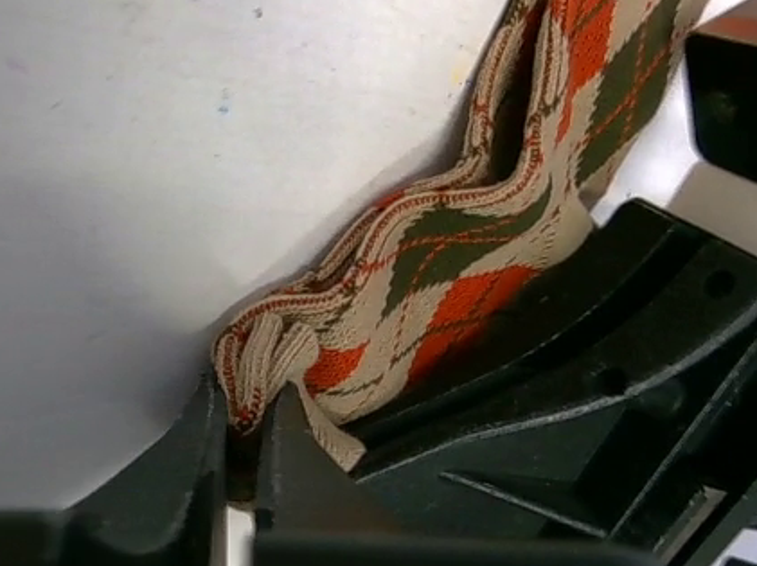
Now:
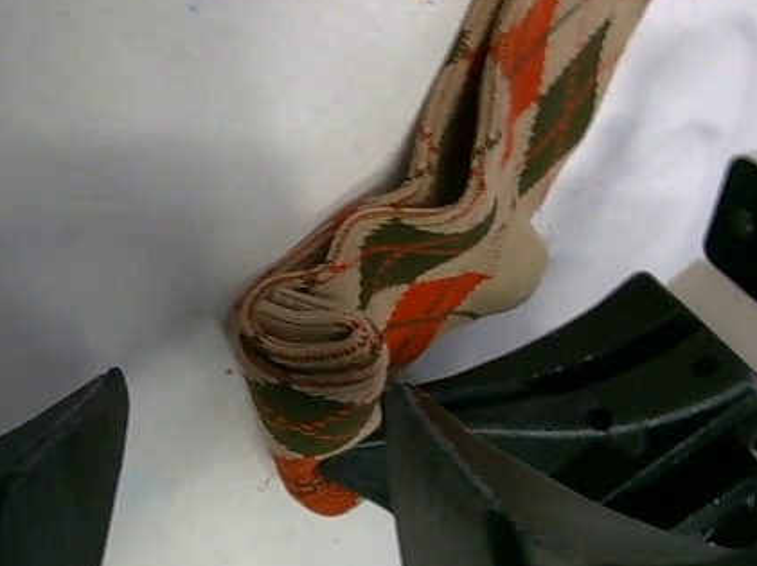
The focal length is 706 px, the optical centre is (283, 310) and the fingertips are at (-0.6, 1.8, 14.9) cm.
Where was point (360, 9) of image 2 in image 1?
[394, 95]
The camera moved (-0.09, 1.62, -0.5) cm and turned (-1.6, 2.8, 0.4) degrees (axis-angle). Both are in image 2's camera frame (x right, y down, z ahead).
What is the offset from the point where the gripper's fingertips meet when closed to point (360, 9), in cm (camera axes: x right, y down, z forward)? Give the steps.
Same point in image 1: (394, 95)
Lens distortion: small
With the camera's turn undone = (394, 95) rotated by (1.6, -2.8, -0.4) degrees = (358, 74)
Parallax in y = 74 - 9 = 65 px
Pixels from centre = 74 - 310 = -236 px
Depth = (focal length · move down - pixels from centre · move ahead) / parallax = (706 · 1.62 - (-236) · (-0.5)) / 65 = (1143.72 - 118) / 65 = 1025.72 / 65 = 15.8 cm
Right of the camera = (x - centre x) · depth / focal length = (360 - 283) · 15.8 / 706 = 1.7 cm
Down from the camera = (y - centre y) · depth / focal length = (9 - 310) · 15.8 / 706 = -6.7 cm
From the fingertips = (right, down, depth) - fingertips = (1.7, -6.7, 15.8) - (-0.6, 1.8, 14.9) = (2.3, -8.5, 0.9) cm
If I closed now, would that point be between the fingertips? no
